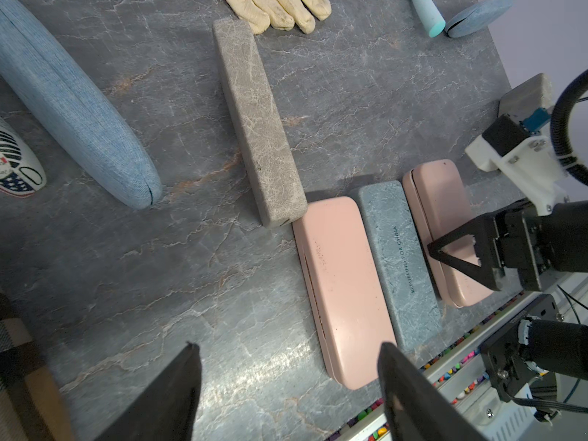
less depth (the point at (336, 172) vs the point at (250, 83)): the point at (250, 83)
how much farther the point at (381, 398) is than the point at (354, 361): 39 mm
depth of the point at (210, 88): 247 mm
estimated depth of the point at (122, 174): 152 mm
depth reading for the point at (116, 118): 156 mm
